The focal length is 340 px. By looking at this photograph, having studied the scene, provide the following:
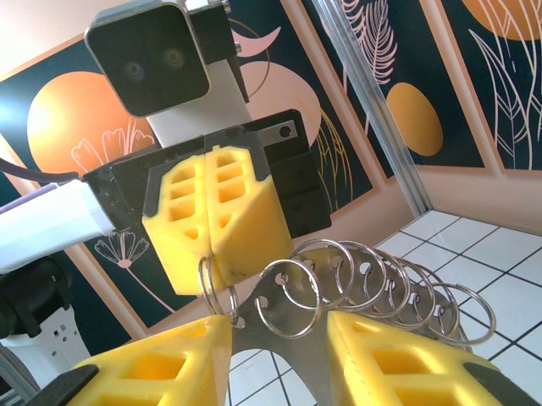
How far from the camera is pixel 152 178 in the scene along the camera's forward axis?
5.61 inches

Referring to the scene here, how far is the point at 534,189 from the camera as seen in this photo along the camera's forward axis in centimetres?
55.0

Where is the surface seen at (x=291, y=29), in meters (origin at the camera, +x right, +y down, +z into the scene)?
(0.048, -0.406, 0.761)

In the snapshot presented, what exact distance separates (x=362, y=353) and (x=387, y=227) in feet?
2.838

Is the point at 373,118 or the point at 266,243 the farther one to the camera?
the point at 373,118

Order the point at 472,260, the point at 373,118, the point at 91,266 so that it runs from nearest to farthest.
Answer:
the point at 472,260
the point at 91,266
the point at 373,118

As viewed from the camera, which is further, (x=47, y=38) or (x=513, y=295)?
(x=47, y=38)

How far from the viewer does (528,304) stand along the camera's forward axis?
1.504 ft

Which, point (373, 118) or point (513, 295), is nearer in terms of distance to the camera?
point (513, 295)

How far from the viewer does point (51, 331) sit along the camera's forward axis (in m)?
0.392

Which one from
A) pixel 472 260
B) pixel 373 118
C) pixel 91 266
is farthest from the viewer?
pixel 373 118

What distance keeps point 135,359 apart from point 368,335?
50mm

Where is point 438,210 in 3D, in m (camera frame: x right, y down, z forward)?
(0.421, 0.009, 0.837)

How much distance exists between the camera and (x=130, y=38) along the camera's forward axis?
134 millimetres

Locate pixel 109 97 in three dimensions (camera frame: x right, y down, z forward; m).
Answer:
(-0.341, -0.230, 0.703)

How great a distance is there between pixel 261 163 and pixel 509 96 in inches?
21.29

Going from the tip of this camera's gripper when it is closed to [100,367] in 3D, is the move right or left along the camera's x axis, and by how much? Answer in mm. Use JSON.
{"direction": "left", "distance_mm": 35}

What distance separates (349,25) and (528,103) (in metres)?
0.425

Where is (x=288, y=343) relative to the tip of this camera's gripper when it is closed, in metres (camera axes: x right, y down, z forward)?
(0.003, 0.007, 0.008)

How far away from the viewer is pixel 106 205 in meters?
0.272

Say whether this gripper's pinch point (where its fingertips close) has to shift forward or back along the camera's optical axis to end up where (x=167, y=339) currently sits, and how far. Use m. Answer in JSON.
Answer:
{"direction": "back", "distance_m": 0.019}

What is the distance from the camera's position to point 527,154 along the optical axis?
527mm

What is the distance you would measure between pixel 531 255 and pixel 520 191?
0.384ft

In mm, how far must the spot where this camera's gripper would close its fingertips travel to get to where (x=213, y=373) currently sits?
26

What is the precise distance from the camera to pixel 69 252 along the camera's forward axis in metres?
0.736

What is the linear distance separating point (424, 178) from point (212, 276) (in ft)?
2.728

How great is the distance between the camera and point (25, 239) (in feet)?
1.023
